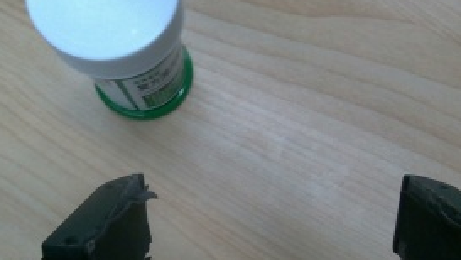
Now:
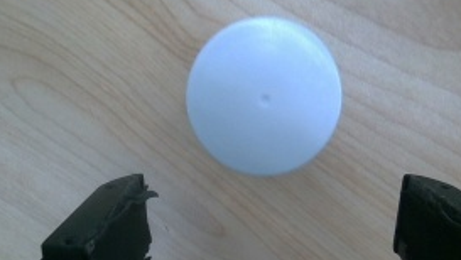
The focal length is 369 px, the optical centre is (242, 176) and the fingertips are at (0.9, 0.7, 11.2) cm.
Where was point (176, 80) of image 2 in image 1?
[68, 69]
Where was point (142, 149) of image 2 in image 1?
[37, 141]
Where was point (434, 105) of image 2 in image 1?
[322, 63]
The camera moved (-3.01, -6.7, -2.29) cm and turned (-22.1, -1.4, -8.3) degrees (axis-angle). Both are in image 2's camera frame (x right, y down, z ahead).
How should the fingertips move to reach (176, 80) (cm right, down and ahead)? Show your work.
Match in image 1: (68, 69)
Lens distortion: small
Without the rotation = (68, 69) rotated by (22.1, 1.4, 8.3) degrees = (72, -144)
Shift in y = -144 - 80 = -224 px
Pixels from centre = -144 - 176 = -320 px
Depth = (focal length · move down - pixels from centre · move ahead) / shift = (369 · (-6.7) - (-320) · (-2.29)) / (-224) = (-2472.3 - 732.8) / (-224) = -3205.1 / (-224) = 14.3 cm
Right of the camera = (x - centre x) · depth / focal length = (176 - 242) · 14.3 / 369 = -2.6 cm
Down from the camera = (y - centre y) · depth / focal length = (80 - 176) · 14.3 / 369 = -3.7 cm
From the fingertips = (right, down, depth) - fingertips = (-2.6, -3.7, 14.3) - (0.9, 0.7, 11.2) = (-3.5, -4.4, 3.1) cm
If I closed now, would that point be between the fingertips? no
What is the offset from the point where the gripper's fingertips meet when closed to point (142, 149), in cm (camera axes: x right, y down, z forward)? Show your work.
Match in image 1: (37, 141)
Lens distortion: small
Without the rotation = (37, 141) rotated by (22.1, 1.4, 8.3) degrees = (40, -49)
Shift in y = -49 - 149 = -198 px
Pixels from centre = -49 - 176 = -225 px
Depth = (focal length · move down - pixels from centre · move ahead) / shift = (369 · (-6.7) - (-225) · (-2.29)) / (-198) = (-2472.3 - 515.25) / (-198) = -2987.55 / (-198) = 15.1 cm
Right of the camera = (x - centre x) · depth / focal length = (142 - 242) · 15.1 / 369 = -4.1 cm
Down from the camera = (y - centre y) · depth / focal length = (149 - 176) · 15.1 / 369 = -1.1 cm
From the fingertips = (right, down, depth) - fingertips = (-4.1, -1.1, 15.1) - (0.9, 0.7, 11.2) = (-5.0, -1.8, 3.9) cm
If I closed now, would that point be between the fingertips? no
